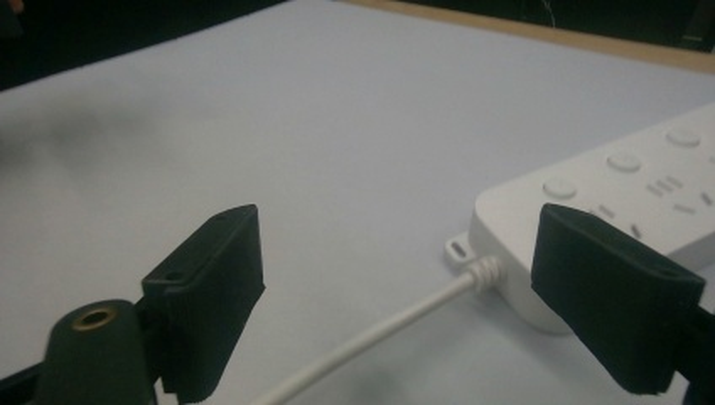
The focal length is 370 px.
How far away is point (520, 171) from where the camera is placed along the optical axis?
0.237 m

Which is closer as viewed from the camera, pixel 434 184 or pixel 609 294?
pixel 609 294

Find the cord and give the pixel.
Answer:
[380, 333]

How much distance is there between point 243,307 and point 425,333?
104 mm

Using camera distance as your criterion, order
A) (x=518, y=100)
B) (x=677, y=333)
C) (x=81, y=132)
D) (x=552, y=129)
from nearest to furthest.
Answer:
(x=677, y=333) → (x=552, y=129) → (x=518, y=100) → (x=81, y=132)

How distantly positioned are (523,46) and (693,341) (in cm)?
38.6

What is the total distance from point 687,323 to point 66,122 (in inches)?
18.69

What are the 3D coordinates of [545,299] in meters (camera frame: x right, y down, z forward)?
(0.048, 0.024, 0.092)

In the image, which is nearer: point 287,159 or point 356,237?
point 356,237

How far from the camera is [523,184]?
0.595 ft

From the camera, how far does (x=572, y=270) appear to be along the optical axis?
0.271 feet

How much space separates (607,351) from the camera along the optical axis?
7.4cm

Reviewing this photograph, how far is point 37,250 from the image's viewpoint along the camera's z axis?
0.232m

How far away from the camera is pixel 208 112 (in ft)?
1.158

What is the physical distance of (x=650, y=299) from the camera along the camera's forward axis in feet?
0.212

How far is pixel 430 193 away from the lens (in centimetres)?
23.2

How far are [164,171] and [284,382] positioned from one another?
212 millimetres

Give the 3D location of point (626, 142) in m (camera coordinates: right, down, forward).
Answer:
(0.147, -0.033, 0.197)
